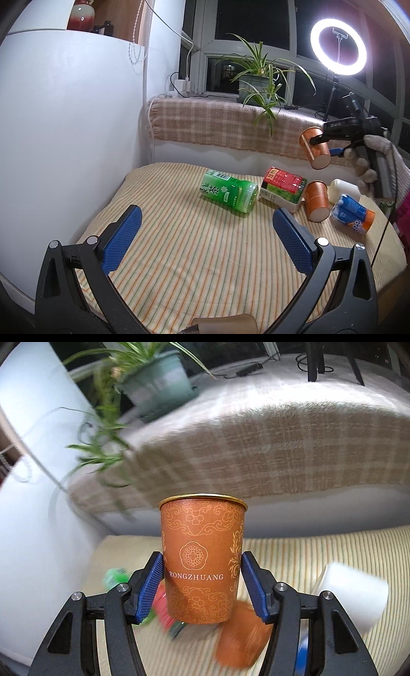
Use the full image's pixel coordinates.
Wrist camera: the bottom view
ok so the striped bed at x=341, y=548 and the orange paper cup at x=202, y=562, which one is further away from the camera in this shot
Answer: the striped bed
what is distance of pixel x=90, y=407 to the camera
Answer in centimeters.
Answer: 43.6 cm
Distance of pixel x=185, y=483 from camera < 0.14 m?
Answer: nope
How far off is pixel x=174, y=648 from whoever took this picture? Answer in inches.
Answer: 7.6 in
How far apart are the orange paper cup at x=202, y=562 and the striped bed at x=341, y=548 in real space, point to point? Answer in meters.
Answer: 0.236 m
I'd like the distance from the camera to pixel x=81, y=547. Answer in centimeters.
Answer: 43.0 cm
